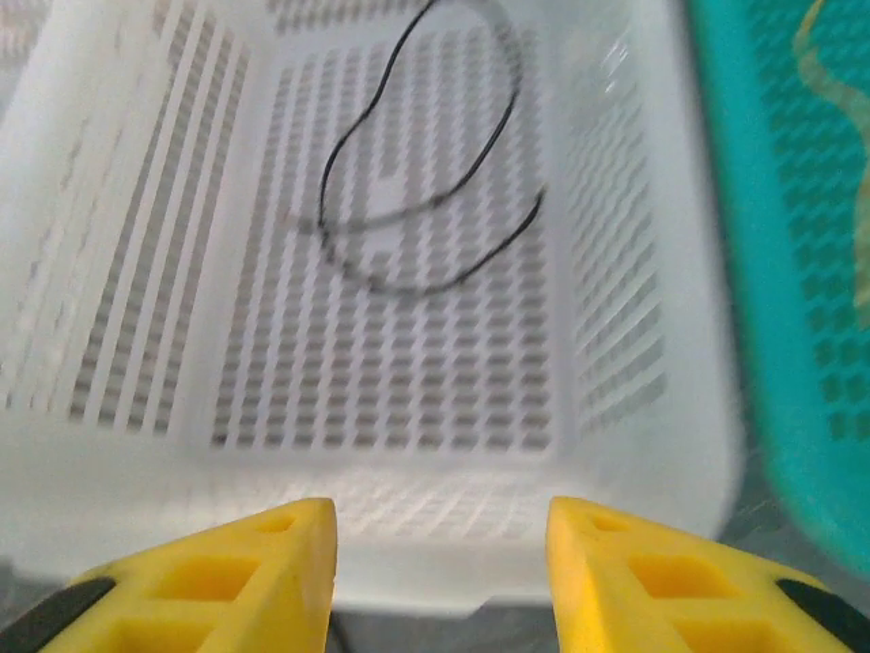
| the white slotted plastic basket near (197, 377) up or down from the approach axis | down |
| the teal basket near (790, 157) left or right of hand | right |
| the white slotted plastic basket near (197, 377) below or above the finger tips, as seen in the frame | above |
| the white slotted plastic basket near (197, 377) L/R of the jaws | left |
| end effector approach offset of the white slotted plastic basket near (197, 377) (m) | 0.17 |
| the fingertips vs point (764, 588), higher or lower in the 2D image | higher |
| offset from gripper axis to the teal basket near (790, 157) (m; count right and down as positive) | 0.17, -0.03 |
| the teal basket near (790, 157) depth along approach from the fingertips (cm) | 19 |
